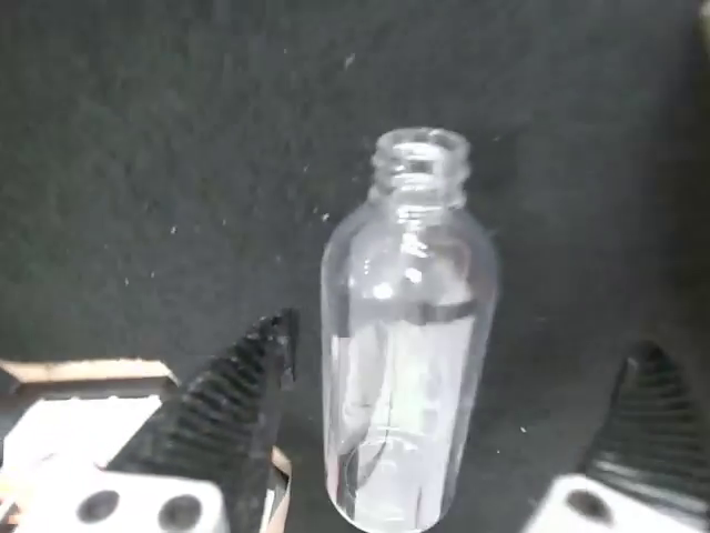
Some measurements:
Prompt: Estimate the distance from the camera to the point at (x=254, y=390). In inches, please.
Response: It's 4.0 inches away.

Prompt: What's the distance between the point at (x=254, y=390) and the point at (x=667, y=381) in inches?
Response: About 3.2 inches.

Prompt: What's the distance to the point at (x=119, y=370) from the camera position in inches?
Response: Roughly 6.8 inches.

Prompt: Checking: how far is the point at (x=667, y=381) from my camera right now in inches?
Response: Its depth is about 3.9 inches.

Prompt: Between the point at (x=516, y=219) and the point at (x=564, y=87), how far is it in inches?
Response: It's about 1.3 inches.

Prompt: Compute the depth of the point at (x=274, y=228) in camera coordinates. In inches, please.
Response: 5.5 inches, roughly.

